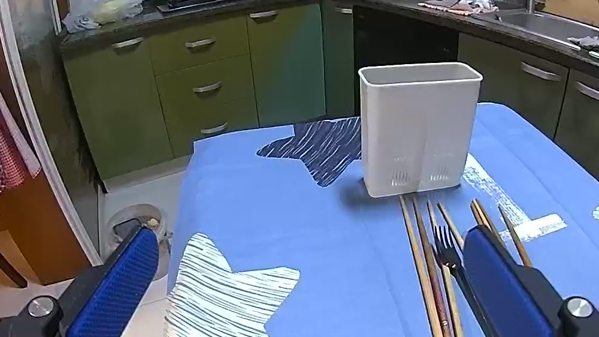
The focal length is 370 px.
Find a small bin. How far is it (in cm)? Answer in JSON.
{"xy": [417, 109], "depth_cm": 41.2}
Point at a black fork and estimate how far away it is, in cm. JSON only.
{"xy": [447, 255], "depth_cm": 36.9}
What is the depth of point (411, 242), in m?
0.394
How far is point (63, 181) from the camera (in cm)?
106.2
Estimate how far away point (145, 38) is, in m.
1.481
